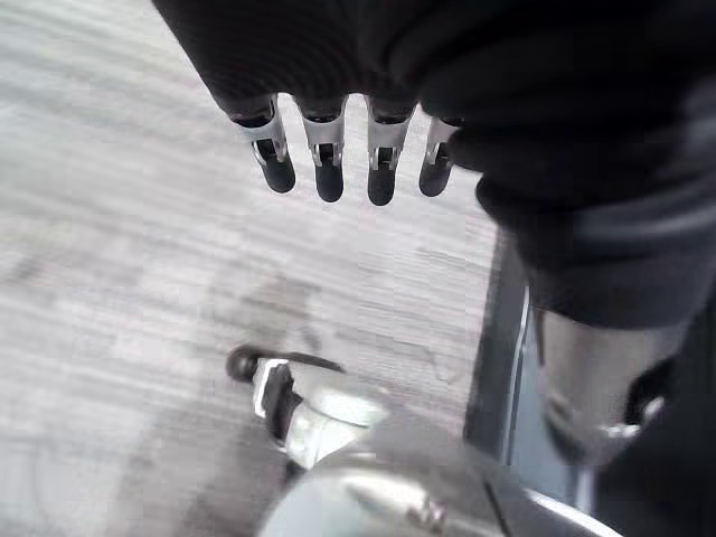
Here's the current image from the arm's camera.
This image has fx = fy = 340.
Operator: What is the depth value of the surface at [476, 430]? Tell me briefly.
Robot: Around 57.6 centimetres.
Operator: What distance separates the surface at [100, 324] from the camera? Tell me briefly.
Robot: The camera is 51.8 centimetres from the surface at [100, 324].
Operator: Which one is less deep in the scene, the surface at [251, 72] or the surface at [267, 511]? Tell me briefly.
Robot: The surface at [251, 72] sits closer.
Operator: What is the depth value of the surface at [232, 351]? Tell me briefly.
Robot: The camera is 54.8 centimetres from the surface at [232, 351].
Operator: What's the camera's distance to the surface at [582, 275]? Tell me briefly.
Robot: 7.5 centimetres from the camera.
